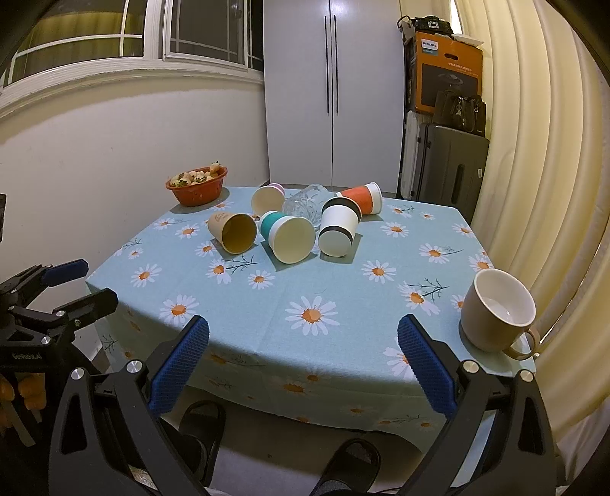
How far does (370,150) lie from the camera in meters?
1.502

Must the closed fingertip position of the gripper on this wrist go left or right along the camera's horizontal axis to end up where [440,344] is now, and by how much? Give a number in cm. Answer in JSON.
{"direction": "right", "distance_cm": 5.6}

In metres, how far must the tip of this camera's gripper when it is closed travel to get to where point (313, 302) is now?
0.176

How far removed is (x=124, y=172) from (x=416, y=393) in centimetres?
96.5

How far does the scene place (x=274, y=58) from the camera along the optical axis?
4.091 ft

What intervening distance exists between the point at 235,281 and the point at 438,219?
0.467 meters

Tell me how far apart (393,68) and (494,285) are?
5.210 feet

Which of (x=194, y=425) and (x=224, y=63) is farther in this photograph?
(x=224, y=63)

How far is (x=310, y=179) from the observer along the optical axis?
5.738 ft

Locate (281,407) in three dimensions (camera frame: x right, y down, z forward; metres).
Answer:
(-0.033, 0.254, 0.328)

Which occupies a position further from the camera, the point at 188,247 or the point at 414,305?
the point at 188,247

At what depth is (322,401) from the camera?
0.876 feet

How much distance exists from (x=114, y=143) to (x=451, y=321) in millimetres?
990

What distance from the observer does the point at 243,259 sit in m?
0.386

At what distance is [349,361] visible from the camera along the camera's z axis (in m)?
0.227

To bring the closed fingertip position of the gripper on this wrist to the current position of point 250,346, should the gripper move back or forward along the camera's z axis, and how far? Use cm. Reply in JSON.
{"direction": "forward", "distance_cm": 11.8}

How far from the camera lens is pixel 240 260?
38.4 cm

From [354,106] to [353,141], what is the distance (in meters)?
0.262

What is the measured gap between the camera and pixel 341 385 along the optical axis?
22.6 cm

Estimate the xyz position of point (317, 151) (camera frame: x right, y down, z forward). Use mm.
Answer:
(115, -753, 1605)

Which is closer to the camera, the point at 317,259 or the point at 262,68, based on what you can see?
the point at 317,259

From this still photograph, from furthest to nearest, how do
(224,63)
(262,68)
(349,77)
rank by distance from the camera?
(262,68)
(349,77)
(224,63)

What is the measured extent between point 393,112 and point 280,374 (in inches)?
65.16

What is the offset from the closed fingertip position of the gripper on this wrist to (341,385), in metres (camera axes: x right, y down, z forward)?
(0.042, 0.108, 0.097)

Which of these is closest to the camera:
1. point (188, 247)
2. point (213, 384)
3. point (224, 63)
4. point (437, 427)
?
point (437, 427)

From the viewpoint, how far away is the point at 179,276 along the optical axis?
13.74 inches

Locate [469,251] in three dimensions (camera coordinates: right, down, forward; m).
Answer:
(0.337, -0.005, 0.382)
